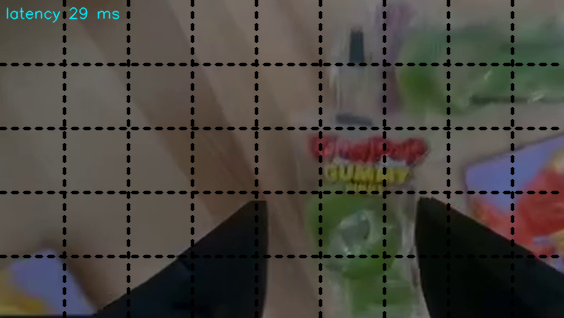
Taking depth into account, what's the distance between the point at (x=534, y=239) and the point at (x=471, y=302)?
~5.4 centimeters
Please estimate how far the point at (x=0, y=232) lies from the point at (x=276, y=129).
~7.6 centimeters
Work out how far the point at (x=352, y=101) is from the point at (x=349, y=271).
~4.5 centimeters
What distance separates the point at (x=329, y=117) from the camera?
~11.5 centimeters
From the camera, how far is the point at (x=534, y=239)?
~11.9 centimeters
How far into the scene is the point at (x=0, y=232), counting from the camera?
~12.0 centimeters
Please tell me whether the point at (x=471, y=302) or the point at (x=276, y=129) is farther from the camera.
The point at (x=276, y=129)
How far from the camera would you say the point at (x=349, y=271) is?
~12.2 centimeters
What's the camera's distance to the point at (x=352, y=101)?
~11.4 centimeters
